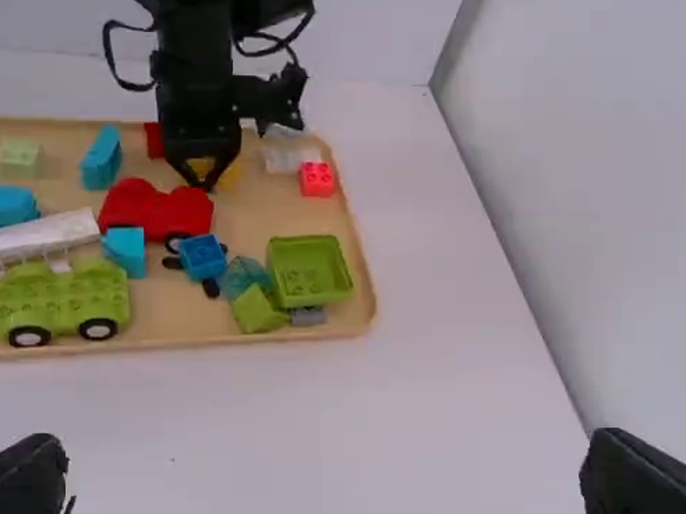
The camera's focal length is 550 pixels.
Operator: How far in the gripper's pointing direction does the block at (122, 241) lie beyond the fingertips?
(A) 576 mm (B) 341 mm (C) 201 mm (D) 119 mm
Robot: (B)
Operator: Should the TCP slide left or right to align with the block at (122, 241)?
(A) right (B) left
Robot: (B)
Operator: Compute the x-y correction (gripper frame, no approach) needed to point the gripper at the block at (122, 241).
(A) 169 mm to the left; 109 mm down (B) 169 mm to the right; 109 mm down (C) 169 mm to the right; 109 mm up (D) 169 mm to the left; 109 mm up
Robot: (A)
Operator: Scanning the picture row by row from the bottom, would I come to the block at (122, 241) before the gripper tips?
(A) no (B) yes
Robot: (A)
